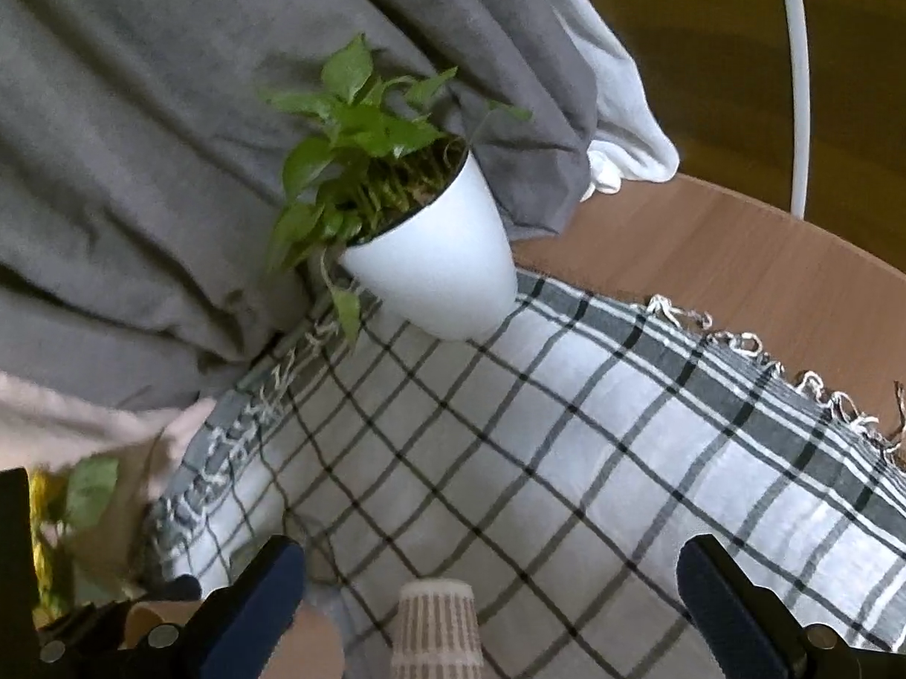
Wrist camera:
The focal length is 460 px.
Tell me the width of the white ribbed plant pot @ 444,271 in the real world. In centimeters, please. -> 12.0 cm
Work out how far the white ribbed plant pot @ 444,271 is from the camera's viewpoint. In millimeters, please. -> 344 mm
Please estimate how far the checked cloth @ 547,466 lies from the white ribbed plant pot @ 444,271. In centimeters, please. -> 16.9 cm
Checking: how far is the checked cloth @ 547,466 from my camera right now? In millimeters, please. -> 340 mm
